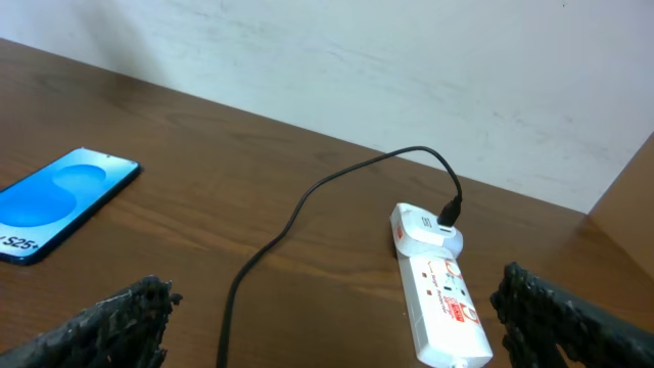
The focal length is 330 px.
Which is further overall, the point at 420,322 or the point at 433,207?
the point at 433,207

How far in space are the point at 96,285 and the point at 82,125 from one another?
27.2 centimetres

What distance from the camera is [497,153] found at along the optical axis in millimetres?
623

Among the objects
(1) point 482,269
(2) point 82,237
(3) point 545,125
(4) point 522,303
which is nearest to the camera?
(4) point 522,303

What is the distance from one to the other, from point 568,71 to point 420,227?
1.405 feet

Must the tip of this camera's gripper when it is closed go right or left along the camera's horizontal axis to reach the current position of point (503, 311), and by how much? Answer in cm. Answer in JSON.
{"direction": "right", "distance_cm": 4.9}

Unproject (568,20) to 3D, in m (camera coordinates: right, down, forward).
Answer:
(0.376, -0.249, 0.505)

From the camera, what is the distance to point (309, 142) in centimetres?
57.2

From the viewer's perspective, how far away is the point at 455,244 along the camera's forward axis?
1.138ft

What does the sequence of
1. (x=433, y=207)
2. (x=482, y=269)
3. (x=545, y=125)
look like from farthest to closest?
(x=545, y=125), (x=433, y=207), (x=482, y=269)

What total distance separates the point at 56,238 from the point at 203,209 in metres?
0.128

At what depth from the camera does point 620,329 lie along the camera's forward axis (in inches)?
2.40

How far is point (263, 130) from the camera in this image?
0.566m

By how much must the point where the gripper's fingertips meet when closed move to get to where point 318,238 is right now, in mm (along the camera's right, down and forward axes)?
(-6, 28, 275)

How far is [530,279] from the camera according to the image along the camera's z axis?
82mm

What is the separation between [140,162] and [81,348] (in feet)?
1.258

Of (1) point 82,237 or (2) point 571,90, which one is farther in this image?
(2) point 571,90

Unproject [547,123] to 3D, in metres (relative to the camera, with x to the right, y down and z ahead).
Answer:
(0.398, -0.106, 0.587)

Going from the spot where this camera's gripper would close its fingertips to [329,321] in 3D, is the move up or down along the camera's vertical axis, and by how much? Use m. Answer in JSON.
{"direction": "down", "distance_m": 0.084}

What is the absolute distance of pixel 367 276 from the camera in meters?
0.341

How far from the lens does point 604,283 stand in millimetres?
450

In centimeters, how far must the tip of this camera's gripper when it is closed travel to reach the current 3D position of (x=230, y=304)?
20.4

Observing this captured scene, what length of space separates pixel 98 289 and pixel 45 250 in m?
0.055

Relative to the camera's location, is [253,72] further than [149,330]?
Yes

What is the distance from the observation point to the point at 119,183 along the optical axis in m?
0.341

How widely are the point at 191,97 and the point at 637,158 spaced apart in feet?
2.687

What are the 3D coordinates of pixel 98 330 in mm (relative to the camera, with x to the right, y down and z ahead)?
(-46, 30, 67)
